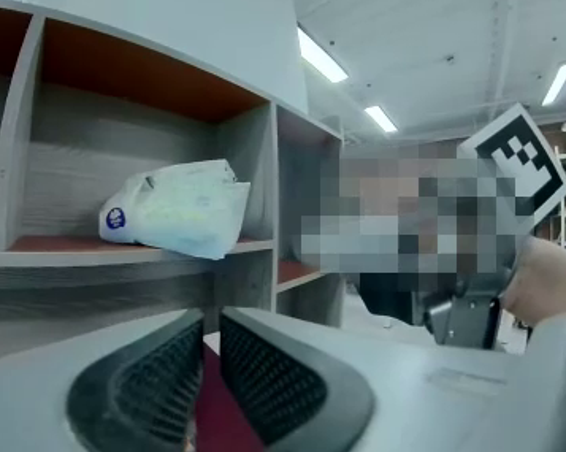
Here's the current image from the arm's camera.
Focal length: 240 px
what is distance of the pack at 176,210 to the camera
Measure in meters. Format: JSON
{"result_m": 0.195}

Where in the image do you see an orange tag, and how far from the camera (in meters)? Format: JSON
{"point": null, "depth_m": null}

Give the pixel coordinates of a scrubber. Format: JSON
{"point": null}

